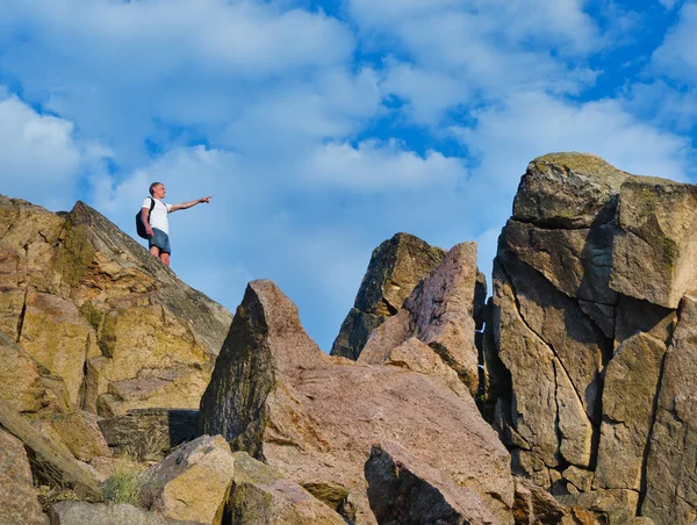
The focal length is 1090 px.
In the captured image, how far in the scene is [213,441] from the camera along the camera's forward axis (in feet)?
38.5

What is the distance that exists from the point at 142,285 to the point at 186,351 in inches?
84.9

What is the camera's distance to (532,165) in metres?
23.3

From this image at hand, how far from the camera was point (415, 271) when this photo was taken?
26.0m

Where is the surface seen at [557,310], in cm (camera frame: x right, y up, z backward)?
(437, -101, -2294)

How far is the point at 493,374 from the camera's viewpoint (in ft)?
77.4

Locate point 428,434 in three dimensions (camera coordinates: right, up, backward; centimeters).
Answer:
(111, -241, -1526)

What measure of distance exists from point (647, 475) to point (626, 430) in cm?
96

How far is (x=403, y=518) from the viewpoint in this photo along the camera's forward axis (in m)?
11.4

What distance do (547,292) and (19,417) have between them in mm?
14045

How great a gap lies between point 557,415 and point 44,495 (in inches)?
564

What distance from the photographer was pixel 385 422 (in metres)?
15.1

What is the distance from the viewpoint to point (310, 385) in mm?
15625

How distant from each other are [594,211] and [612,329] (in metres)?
2.44

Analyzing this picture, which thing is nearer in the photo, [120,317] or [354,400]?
[354,400]

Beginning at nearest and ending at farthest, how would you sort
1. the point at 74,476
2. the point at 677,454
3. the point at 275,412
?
the point at 74,476
the point at 275,412
the point at 677,454

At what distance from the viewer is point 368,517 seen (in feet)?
41.6

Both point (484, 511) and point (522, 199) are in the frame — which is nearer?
point (484, 511)

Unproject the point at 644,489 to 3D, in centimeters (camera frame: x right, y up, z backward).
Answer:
(575, -442, -2127)

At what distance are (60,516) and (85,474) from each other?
2.15 meters

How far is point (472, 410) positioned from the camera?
54.6 ft

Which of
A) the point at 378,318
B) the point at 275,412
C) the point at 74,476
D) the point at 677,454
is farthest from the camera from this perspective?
the point at 378,318

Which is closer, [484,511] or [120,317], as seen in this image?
[484,511]
